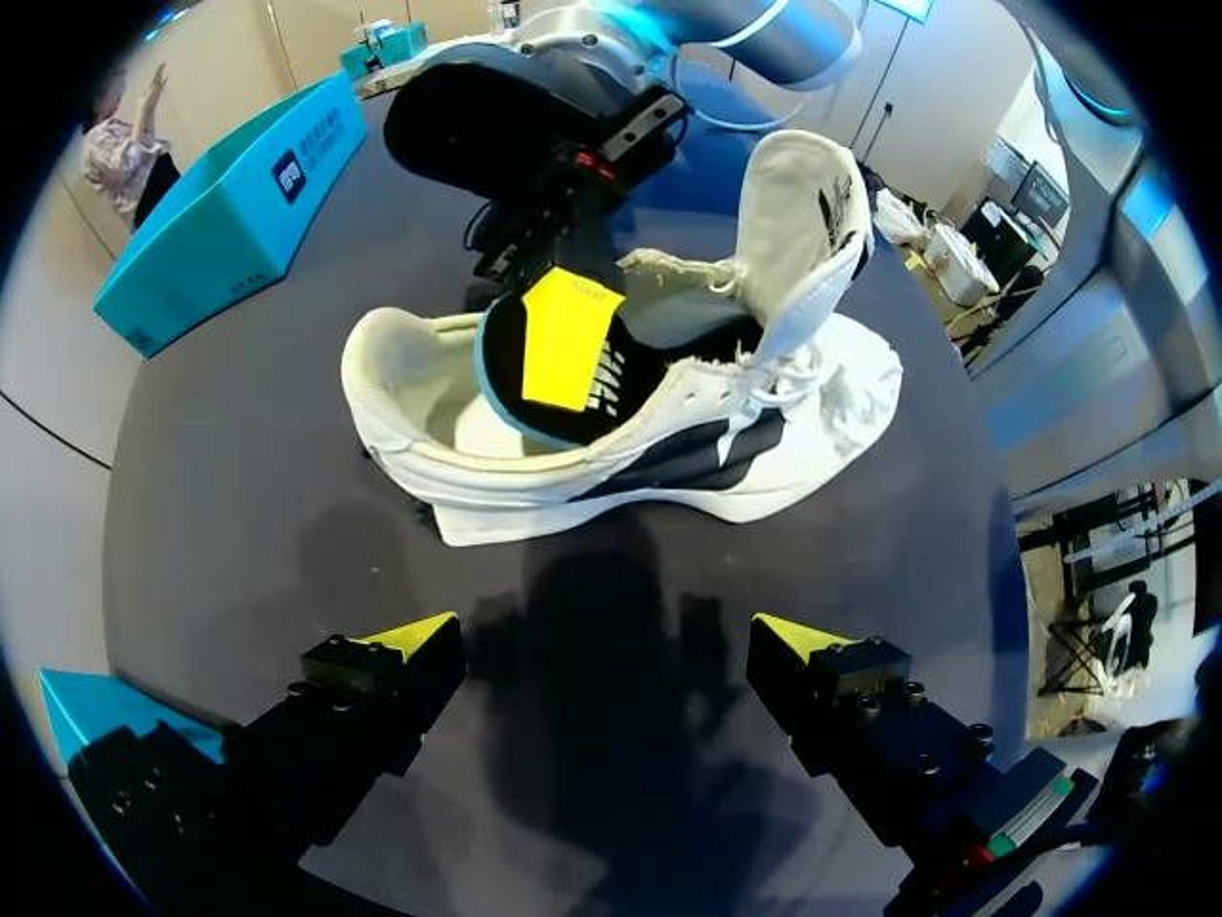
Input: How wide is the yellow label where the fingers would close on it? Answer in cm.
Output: 2.4 cm
